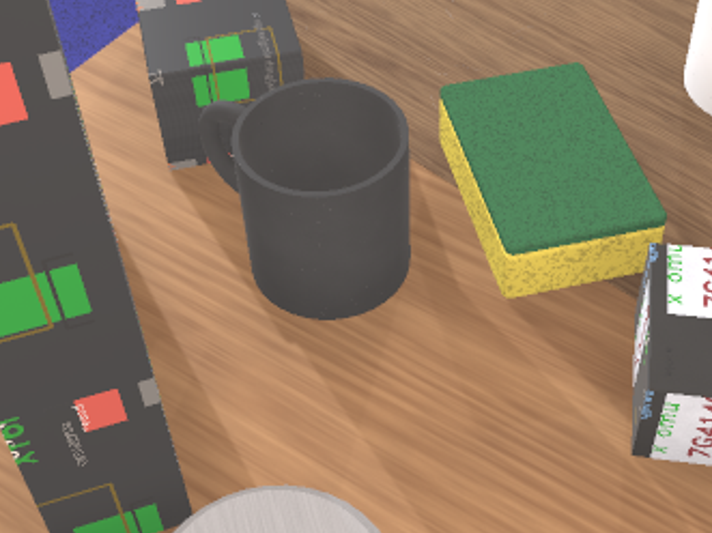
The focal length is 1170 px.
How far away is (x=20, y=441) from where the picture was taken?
39.6 centimetres

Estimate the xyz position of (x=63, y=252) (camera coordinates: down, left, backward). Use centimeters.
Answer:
(-0.4, 8.5, -34.2)

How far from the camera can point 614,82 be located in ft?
2.082

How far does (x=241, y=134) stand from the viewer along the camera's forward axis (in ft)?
1.665

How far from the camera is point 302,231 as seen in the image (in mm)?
490

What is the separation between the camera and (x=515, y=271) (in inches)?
20.47

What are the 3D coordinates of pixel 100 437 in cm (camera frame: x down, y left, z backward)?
(5.9, 8.9, -40.8)

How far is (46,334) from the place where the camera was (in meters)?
0.363

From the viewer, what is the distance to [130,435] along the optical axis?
413 millimetres

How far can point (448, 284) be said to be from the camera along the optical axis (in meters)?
0.543

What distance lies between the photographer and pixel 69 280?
13.80 inches
